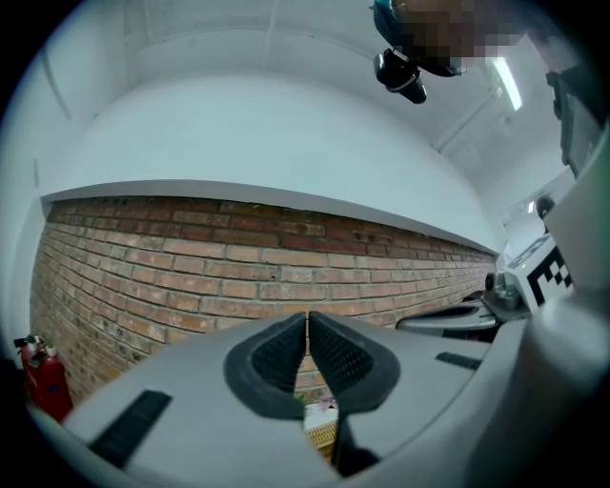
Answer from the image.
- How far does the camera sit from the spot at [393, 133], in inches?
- 35.1 inches
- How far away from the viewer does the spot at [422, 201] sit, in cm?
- 62.9 centimeters
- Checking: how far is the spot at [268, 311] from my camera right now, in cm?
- 41.1 centimeters
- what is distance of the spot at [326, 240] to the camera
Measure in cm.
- 54.7 centimeters
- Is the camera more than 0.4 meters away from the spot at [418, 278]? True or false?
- true
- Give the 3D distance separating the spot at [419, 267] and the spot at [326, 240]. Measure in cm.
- 55.4 centimeters
